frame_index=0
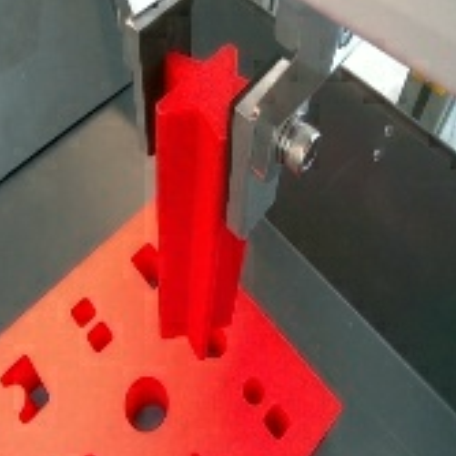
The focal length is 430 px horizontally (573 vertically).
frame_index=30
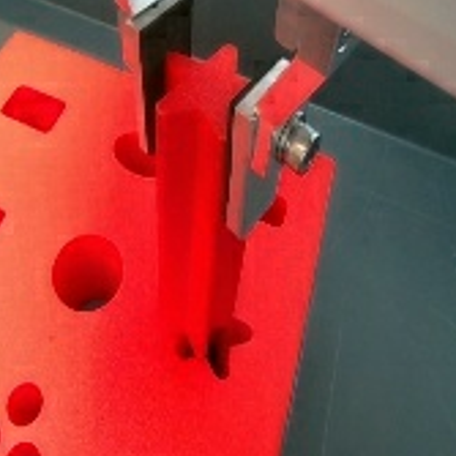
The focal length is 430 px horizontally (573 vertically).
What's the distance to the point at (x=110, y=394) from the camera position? Approximately 18.3 cm
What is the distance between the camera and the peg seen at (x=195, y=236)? Approximately 14.7 cm
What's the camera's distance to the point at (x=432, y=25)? Approximately 6.8 cm
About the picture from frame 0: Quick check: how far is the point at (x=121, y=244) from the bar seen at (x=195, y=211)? Approximately 27.7 cm
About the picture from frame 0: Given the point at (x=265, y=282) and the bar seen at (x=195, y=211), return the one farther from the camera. The point at (x=265, y=282)
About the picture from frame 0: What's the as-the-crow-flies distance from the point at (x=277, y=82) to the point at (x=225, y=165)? Approximately 2.3 cm
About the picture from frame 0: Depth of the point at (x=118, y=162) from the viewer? Approximately 52.0 cm
